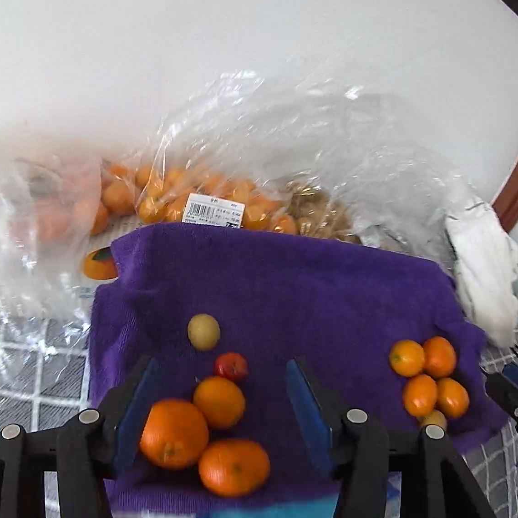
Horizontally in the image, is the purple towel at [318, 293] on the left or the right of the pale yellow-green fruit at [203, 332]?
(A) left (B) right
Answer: (B) right
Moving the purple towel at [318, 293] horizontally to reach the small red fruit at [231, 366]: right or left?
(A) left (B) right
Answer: (A) left
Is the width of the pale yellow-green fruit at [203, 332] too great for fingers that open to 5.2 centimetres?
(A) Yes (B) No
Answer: (B) No
